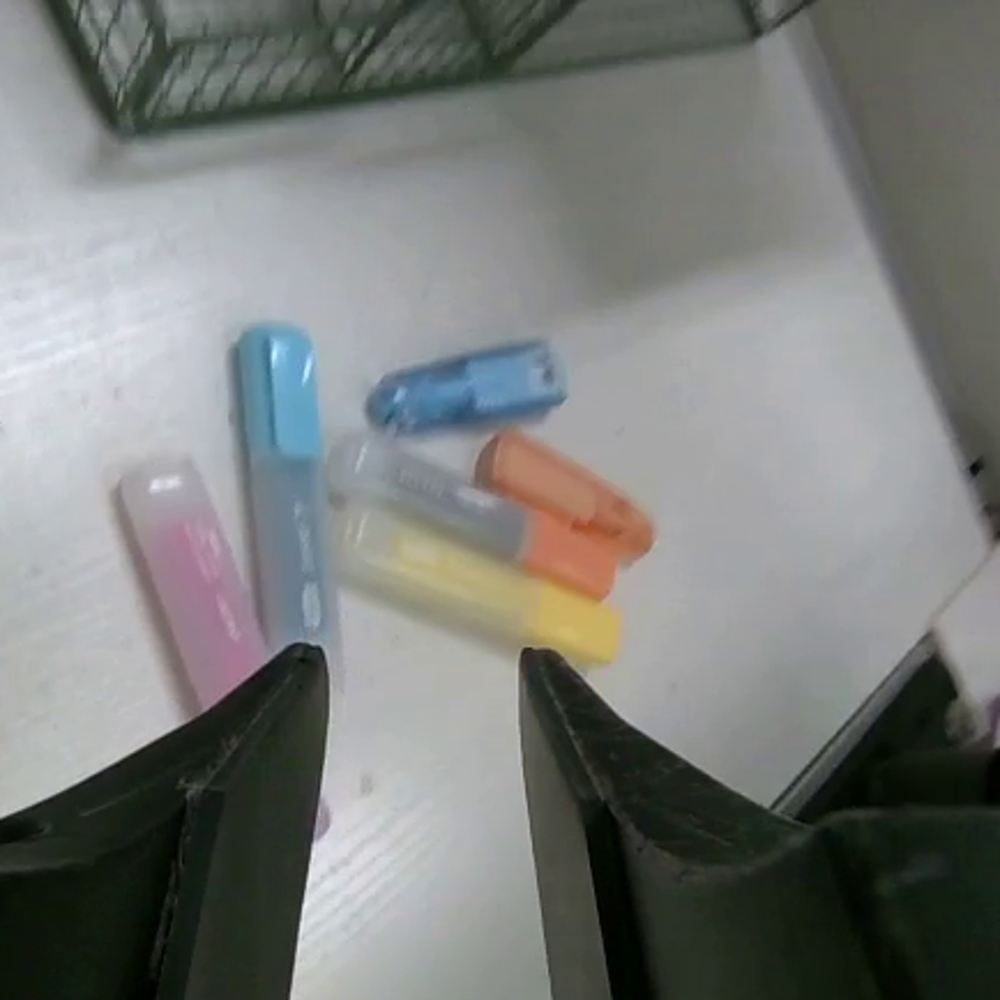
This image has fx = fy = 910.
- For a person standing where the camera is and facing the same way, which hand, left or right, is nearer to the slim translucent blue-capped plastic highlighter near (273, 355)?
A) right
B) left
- B)
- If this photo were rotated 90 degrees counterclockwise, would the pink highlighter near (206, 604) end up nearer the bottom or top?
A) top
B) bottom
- B)
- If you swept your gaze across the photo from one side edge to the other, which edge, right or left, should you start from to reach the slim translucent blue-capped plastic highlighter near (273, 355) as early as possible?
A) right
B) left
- B)
